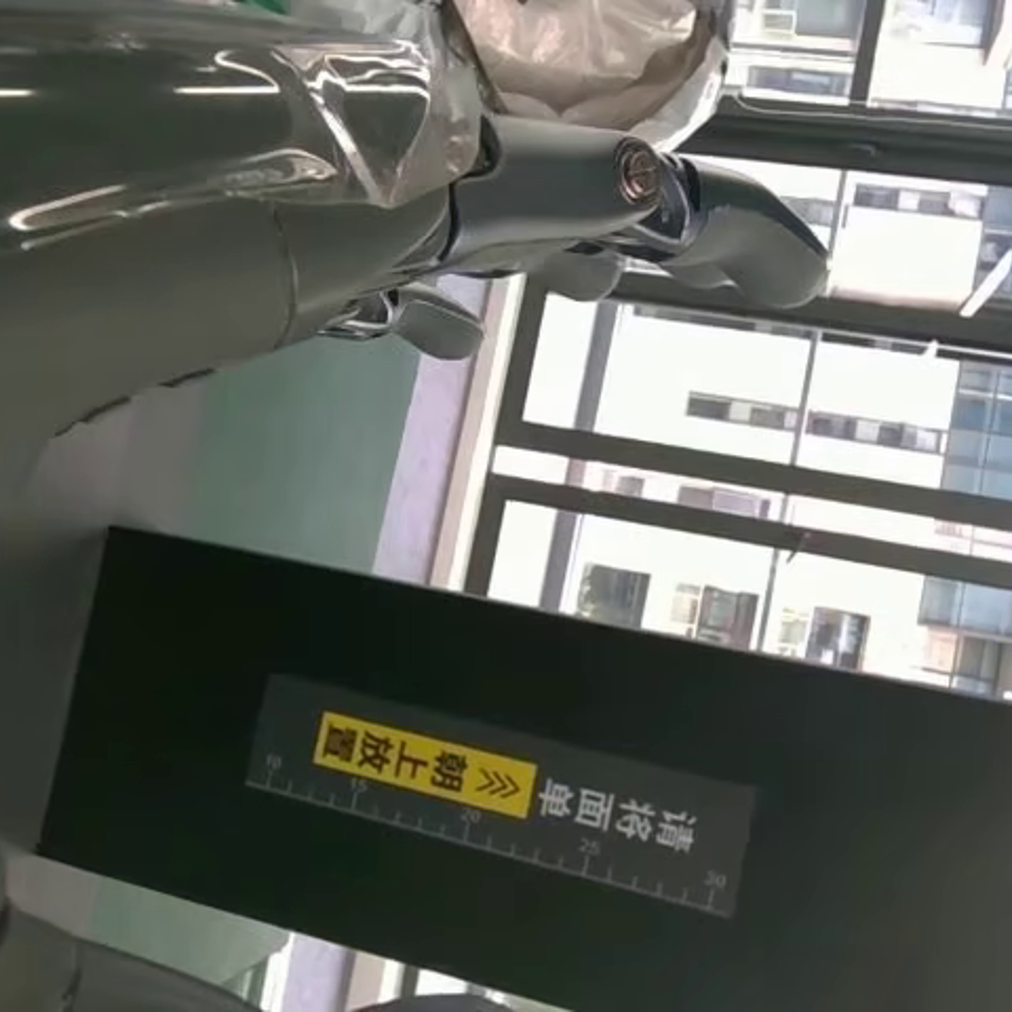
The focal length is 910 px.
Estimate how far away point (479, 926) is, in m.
0.352
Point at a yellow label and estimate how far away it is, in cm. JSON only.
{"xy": [435, 768], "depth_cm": 36.4}
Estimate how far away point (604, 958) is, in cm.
34.1
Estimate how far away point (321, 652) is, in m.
0.382
